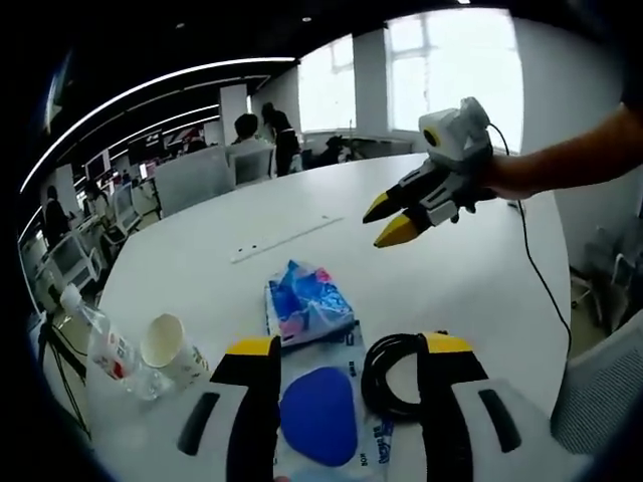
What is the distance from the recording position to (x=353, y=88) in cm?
258.2

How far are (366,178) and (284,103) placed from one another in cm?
446.7

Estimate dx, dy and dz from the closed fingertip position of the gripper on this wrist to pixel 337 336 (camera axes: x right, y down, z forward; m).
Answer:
(-0.003, 0.052, 0.106)

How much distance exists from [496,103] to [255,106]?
19.772ft

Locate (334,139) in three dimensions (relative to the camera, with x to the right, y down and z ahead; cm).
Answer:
(-9.6, -132.5, 235.9)

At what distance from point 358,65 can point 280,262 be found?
3.278 metres

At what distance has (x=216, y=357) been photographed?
21.5 centimetres

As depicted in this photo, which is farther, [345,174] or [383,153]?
[383,153]

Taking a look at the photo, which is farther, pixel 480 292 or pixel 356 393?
pixel 480 292

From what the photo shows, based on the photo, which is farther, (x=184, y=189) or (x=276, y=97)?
(x=276, y=97)

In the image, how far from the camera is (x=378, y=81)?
7.141 feet

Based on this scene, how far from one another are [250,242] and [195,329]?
25.2 cm

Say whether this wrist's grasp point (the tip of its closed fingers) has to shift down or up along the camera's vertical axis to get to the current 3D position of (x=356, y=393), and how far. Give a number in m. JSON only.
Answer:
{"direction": "down", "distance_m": 0.100}

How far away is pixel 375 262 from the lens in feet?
1.237

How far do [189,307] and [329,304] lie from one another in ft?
0.817

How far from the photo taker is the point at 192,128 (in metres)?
4.090

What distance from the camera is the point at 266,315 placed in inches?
10.39

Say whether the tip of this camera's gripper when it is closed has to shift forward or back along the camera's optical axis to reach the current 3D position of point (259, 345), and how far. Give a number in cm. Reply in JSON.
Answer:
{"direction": "back", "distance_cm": 3.9}

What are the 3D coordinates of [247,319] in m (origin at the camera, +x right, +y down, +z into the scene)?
(-0.136, 0.104, 0.274)

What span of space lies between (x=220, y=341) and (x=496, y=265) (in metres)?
0.496

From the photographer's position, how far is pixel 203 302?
0.298 m

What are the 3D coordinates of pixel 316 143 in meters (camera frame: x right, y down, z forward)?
(-0.336, -1.407, 2.609)

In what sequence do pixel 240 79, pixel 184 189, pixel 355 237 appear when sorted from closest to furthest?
1. pixel 355 237
2. pixel 184 189
3. pixel 240 79

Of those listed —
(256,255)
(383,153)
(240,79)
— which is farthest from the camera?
(240,79)

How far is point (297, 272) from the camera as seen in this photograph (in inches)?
12.37

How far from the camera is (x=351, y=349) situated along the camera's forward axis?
223 millimetres

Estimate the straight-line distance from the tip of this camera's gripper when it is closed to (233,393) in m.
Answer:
0.079
